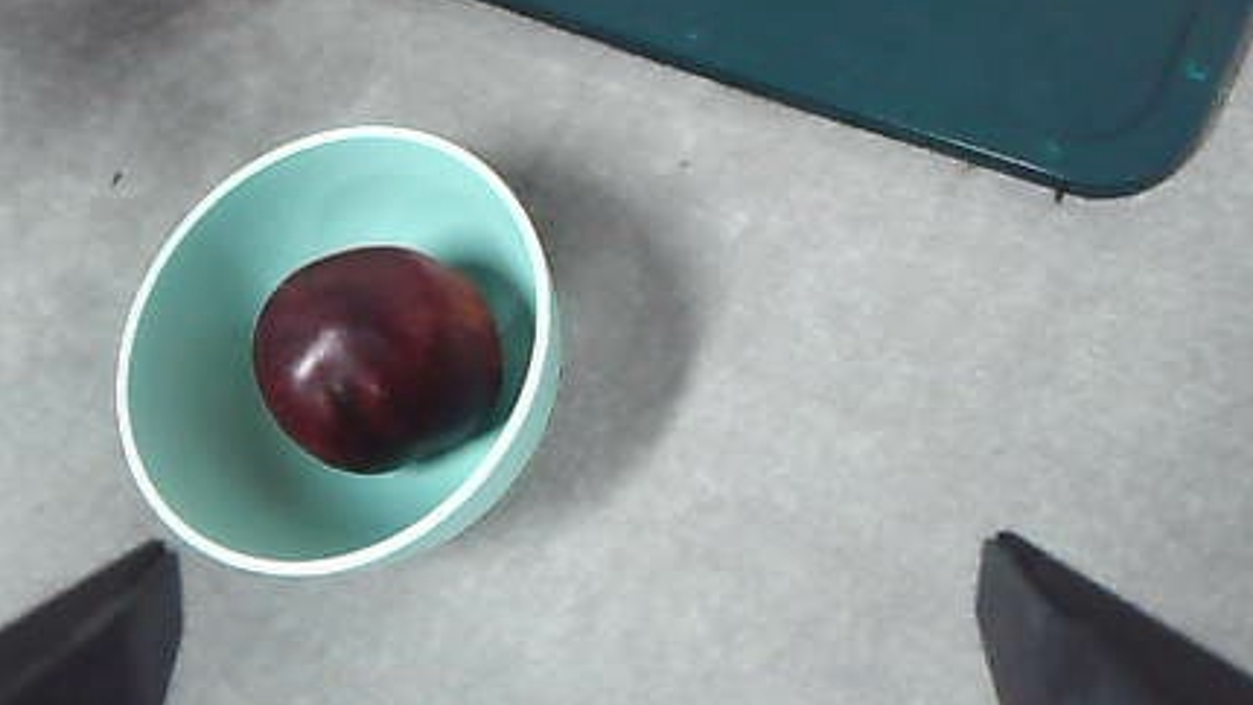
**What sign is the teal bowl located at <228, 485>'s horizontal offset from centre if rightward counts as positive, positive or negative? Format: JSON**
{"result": "negative"}

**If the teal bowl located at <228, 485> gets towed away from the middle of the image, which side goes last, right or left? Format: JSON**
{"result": "right"}

